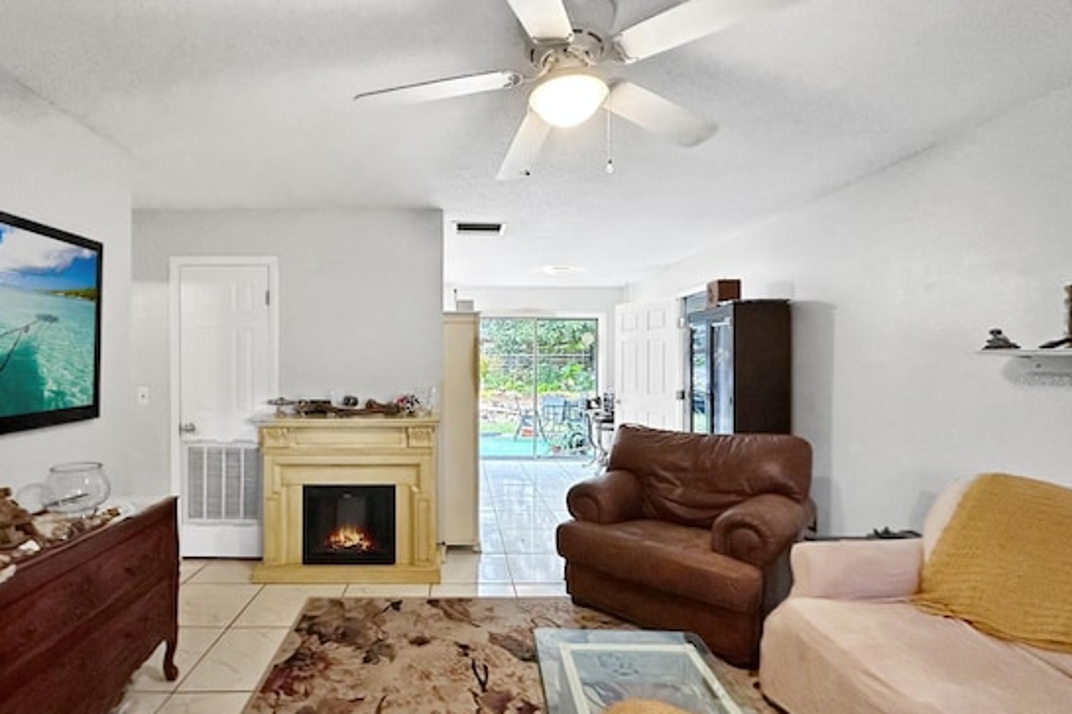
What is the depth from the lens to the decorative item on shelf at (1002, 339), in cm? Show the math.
Edges: (982, 346), (1021, 346)
Real size across the view: about 15.4 cm
Size in the image = 1021 - 982 = 39 px
Focal length: about 540 px
Depth = focal length * real size / size in the image = 540 * 15.4 / 39 = 213.2 cm
